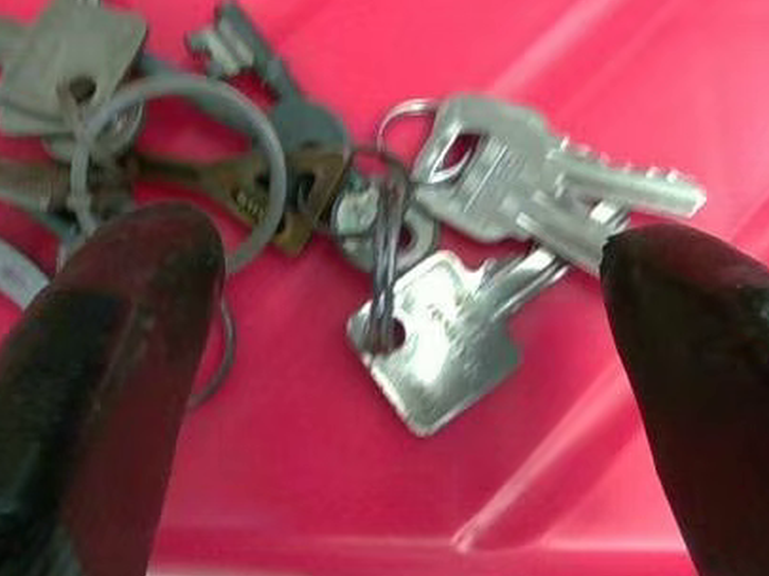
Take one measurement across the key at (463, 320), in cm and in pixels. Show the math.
Physical size ≈ 3.4 cm
Endpoints: (380, 383), (553, 254)
Size in the image = √((553 - 380)² + (383 - 254)²) = 216 px
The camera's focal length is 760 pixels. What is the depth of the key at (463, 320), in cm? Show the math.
Distance = focal length · physical size / size in the image = 760 · 3.4 / 216 = 12.0 cm
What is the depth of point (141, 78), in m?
0.124
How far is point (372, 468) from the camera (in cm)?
11.6
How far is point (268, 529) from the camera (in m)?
0.114
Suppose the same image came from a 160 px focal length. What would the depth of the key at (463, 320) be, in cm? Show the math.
Distance = focal length · physical size / size in the image = 160 · 3.4 / 216 = 2.5 cm
